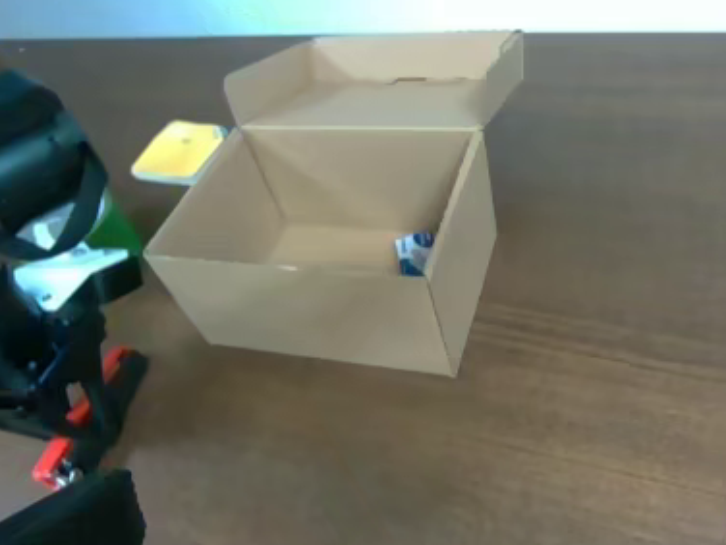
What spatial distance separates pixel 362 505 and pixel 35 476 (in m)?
0.22

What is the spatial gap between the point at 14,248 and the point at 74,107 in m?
0.55

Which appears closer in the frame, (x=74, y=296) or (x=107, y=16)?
(x=74, y=296)

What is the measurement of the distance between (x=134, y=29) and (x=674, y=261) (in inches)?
32.92

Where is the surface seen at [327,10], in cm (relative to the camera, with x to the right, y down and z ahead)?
(-4.2, -32.5, 78.5)

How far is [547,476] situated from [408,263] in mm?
185

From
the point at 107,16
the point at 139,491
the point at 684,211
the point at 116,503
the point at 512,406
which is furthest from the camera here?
the point at 107,16

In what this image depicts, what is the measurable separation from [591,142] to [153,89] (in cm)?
54.5

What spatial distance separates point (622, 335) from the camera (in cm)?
39.4

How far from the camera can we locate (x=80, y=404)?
1.385ft

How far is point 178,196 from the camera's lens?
636 millimetres

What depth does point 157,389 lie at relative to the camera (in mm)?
473

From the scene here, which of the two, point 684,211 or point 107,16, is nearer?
point 684,211

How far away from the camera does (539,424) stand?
1.215 feet

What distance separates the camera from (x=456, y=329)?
1.327 feet

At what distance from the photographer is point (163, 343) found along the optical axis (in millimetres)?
504

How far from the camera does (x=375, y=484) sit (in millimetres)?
375

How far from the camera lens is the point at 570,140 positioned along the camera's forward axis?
0.54m

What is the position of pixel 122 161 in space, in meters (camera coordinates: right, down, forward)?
(-0.255, -0.119, 0.707)

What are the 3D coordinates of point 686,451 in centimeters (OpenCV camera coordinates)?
(18.2, 10.1, 33.3)

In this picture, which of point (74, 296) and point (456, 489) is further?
point (74, 296)

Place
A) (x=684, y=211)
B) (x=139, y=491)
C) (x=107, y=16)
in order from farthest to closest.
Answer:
(x=107, y=16) → (x=684, y=211) → (x=139, y=491)

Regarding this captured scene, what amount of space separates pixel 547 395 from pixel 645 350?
0.07m
